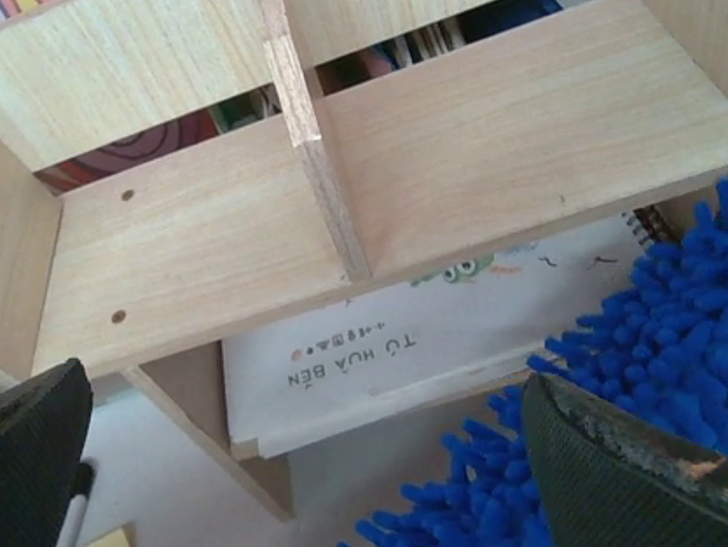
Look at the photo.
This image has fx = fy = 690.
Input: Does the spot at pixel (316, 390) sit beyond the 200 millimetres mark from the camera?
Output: Yes.
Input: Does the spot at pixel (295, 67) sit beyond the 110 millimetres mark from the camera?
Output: Yes.
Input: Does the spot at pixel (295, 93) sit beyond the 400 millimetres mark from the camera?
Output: No.
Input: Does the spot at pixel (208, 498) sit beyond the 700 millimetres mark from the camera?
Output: No.
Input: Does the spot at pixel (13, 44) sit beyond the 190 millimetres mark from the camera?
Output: Yes.
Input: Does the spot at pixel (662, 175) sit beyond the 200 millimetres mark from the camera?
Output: Yes.
